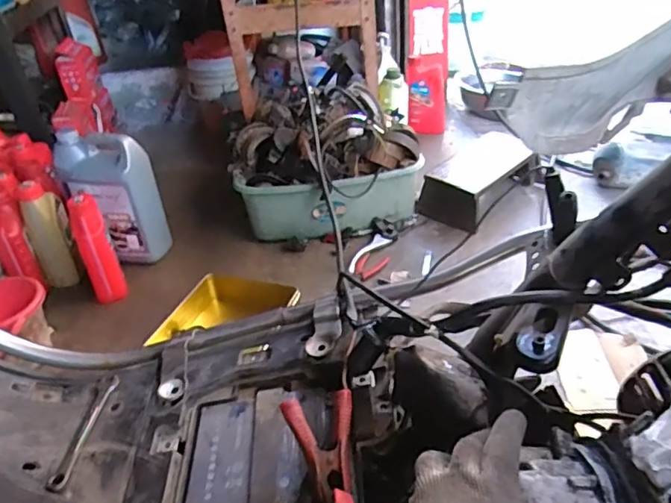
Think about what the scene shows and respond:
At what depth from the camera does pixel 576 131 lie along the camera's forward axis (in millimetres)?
355

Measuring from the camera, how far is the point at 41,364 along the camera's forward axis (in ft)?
1.956

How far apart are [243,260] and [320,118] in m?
0.368

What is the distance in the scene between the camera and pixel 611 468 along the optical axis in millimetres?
358

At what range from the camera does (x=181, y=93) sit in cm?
212.1

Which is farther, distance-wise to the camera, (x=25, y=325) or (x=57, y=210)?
(x=57, y=210)

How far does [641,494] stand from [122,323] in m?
1.102

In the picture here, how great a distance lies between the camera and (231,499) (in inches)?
18.40

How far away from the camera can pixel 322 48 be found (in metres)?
2.022

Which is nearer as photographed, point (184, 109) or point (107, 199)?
point (107, 199)

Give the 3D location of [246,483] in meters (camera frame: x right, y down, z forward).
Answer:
(-0.072, 0.190, 0.469)

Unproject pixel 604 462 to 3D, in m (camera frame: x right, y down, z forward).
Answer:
(0.178, 0.140, 0.362)

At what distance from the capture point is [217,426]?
1.735 feet

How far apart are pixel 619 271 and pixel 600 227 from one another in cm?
4.8

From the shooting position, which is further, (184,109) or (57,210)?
(184,109)

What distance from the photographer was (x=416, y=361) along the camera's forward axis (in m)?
0.448

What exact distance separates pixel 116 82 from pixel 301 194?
1249 millimetres

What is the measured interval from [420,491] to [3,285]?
957 millimetres

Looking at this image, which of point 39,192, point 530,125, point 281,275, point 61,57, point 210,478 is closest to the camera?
point 530,125

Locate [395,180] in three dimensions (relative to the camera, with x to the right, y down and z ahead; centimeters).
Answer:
(14.2, -16.8, 132.6)

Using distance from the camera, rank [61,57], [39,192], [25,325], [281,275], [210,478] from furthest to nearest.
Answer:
1. [61,57]
2. [281,275]
3. [39,192]
4. [25,325]
5. [210,478]

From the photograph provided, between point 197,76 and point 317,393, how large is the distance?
163.8 cm

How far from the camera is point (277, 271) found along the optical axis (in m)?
1.322
